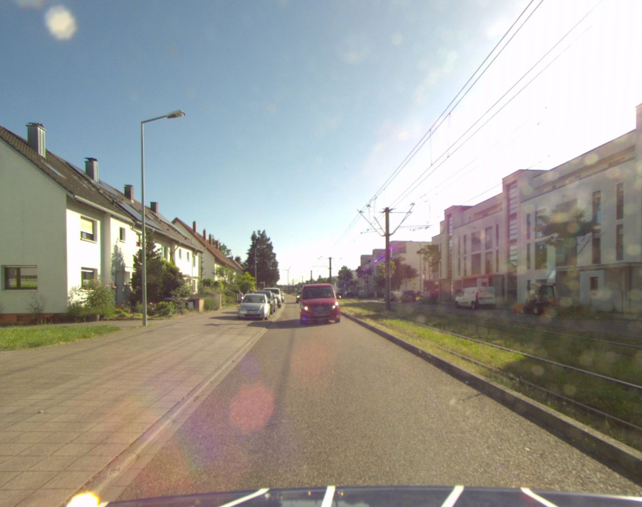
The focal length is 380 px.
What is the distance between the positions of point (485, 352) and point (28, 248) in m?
21.4

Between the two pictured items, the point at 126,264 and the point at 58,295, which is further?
the point at 126,264

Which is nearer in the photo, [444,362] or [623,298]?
[444,362]

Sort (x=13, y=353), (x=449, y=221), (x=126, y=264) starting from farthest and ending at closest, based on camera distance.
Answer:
(x=449, y=221) → (x=126, y=264) → (x=13, y=353)

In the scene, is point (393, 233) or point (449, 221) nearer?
point (393, 233)

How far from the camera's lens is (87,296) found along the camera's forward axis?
20.9 metres

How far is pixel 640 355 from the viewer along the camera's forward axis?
26.6 ft

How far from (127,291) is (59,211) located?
23.2 ft

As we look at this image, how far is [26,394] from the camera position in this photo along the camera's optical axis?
19.3 ft

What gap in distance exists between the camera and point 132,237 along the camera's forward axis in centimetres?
2619

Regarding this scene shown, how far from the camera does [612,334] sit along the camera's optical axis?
481 inches

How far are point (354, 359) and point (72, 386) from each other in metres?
5.46

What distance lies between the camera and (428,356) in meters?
7.86

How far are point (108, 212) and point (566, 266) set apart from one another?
33.4 m

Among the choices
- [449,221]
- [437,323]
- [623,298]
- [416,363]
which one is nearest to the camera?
[416,363]

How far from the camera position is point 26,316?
19119 millimetres

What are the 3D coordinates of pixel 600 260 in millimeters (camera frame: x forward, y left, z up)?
(27055, -20426, -580)

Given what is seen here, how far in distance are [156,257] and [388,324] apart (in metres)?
16.6

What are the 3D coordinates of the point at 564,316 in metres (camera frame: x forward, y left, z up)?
(19.60, -13.06, -3.39)

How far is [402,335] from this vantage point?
11859 mm

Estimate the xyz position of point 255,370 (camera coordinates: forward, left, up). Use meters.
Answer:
(7.97, 1.38, -2.55)

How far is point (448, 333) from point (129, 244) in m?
21.5

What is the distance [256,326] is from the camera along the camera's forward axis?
1731 cm
